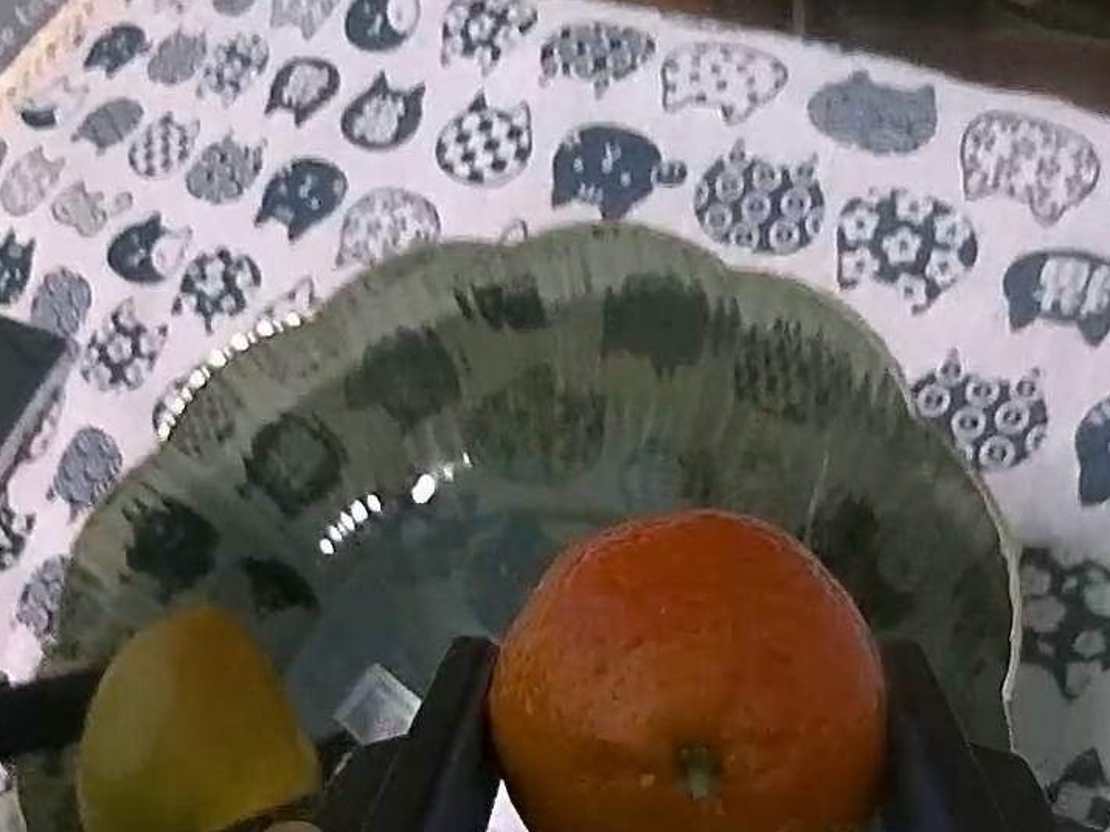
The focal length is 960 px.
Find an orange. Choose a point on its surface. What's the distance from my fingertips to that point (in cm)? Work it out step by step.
Where the fingertips would meet: at (688, 693), depth: about 12.9 cm
Orange: at (691, 688), depth: about 8.9 cm
Ahead = object depth - fingertip depth = 8.9 - 12.9 = -4.0 cm
Right of the fingertips: about 0.0 cm
Down from the fingertips: about -1.2 cm
Distance = sqrt(ahead^2 + right^2 + down^2) = sqrt((-4.0)^2 + 0.0^2 + (-1.2)^2) = 4.2 cm
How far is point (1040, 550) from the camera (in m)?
0.21
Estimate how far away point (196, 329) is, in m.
0.32
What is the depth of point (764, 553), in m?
0.10
